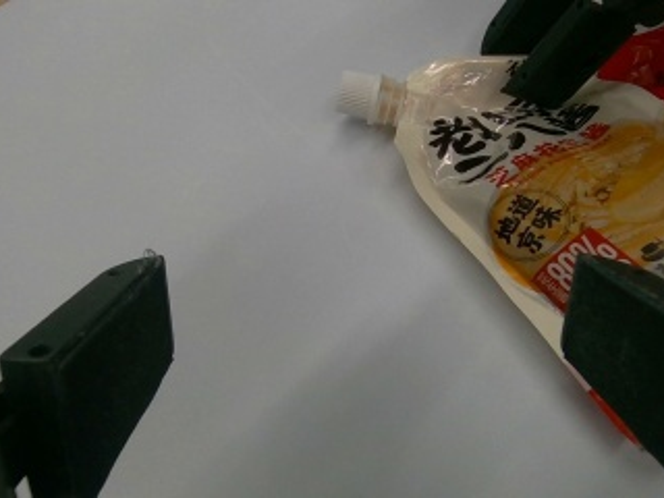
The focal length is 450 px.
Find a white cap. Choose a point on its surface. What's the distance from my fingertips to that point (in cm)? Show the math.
Where the fingertips would meet: pixel (356, 278), depth: about 11.4 cm
White cap: pixel (362, 86), depth: about 18.4 cm
Forward = object depth - fingertip depth = 18.4 - 11.4 = 7.0 cm
Right of the fingertips: about 0.8 cm
Down from the fingertips: about -7.4 cm
Straight-line distance = sqrt(forward^2 + right^2 + down^2) = sqrt(7.0^2 + 0.8^2 + (-7.4)^2) = 10.2 cm
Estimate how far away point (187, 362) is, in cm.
15.7
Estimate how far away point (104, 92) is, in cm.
24.7
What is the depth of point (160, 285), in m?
0.09
